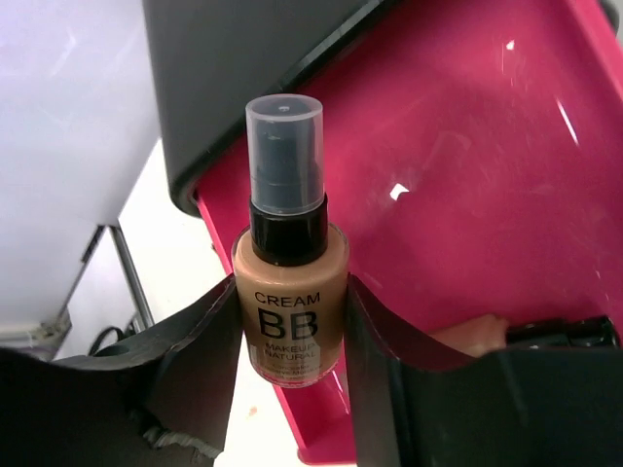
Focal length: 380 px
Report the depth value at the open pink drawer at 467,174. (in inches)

5.9

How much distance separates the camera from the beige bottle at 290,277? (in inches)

4.4

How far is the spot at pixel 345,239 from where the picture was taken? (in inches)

4.9

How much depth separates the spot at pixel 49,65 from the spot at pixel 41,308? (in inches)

11.1

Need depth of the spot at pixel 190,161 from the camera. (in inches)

6.8

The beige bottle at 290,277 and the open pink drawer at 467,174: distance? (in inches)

3.4

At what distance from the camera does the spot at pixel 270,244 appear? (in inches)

4.4

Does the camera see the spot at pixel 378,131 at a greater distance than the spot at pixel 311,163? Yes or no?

Yes

